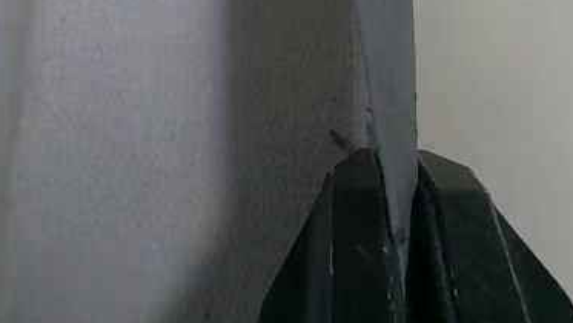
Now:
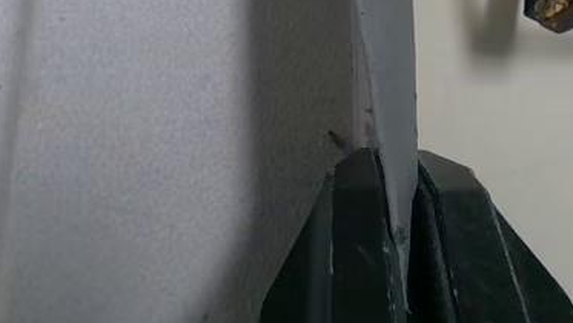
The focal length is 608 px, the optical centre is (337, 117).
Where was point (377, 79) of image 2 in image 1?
moved
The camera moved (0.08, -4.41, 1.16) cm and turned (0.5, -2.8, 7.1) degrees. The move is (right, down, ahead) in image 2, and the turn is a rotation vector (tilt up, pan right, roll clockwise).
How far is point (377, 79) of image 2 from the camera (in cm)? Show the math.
In image 1: it moved, so can't triangulate
Estimated depth: about 8.4 cm
